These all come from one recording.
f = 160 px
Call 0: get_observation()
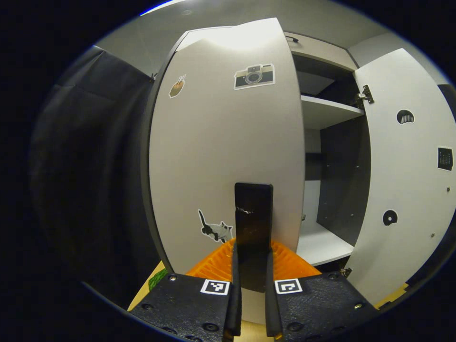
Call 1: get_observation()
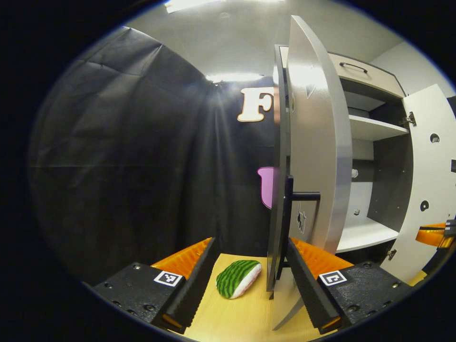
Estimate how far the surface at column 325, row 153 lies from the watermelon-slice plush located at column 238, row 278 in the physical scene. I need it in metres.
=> about 0.551 metres
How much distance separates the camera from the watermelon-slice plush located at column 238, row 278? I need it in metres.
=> about 0.423 metres
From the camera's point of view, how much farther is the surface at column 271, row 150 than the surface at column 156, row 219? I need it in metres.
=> about 0.377 metres
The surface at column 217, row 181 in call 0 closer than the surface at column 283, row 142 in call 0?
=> no
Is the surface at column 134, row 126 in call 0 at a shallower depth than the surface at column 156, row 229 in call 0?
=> no
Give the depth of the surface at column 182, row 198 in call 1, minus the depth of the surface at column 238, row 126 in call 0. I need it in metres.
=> 0.570 metres
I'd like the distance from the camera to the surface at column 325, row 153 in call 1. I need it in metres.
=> about 0.127 metres
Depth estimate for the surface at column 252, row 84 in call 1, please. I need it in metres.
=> about 0.949 metres
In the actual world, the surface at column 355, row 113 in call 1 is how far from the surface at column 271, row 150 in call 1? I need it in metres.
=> about 0.573 metres
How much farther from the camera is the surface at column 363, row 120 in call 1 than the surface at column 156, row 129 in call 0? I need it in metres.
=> 0.040 metres
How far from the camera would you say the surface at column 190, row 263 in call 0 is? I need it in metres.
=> about 0.209 metres
